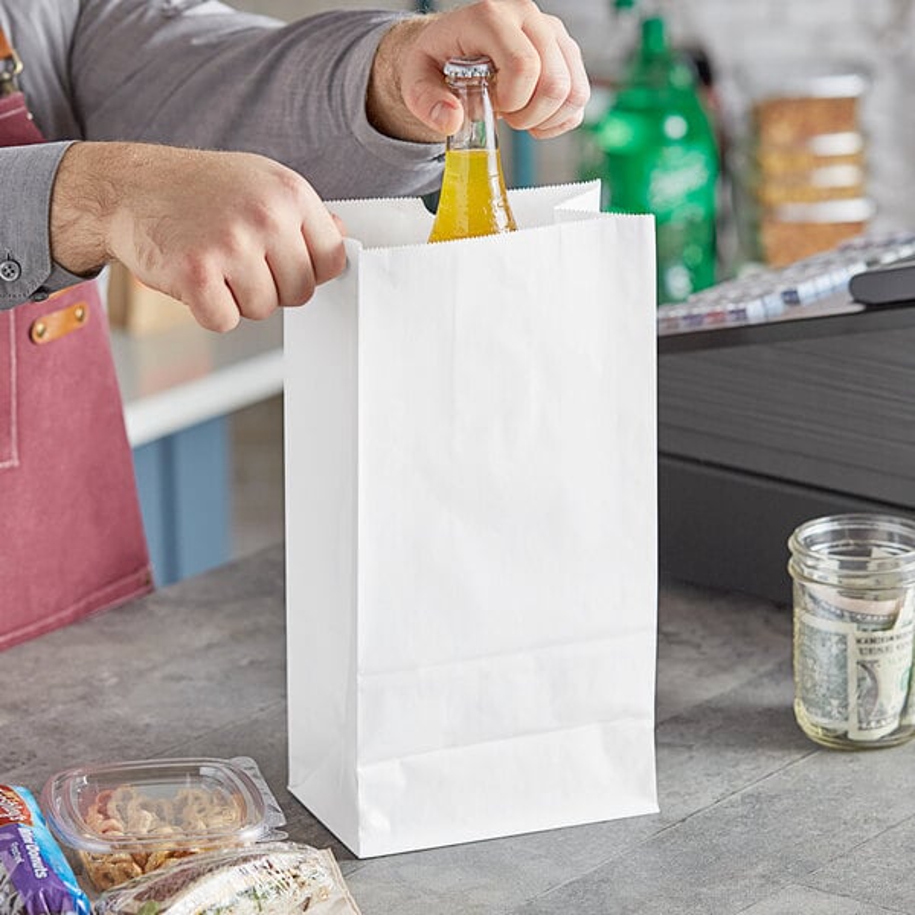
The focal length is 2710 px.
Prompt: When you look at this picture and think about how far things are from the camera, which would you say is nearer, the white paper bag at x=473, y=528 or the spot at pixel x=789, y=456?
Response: The white paper bag at x=473, y=528.

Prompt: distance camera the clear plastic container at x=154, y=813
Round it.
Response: 132 cm.

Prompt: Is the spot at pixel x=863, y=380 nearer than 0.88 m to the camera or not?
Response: No.

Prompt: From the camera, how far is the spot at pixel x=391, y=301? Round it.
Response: 125 cm.

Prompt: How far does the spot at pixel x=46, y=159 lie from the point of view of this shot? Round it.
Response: 134 cm.

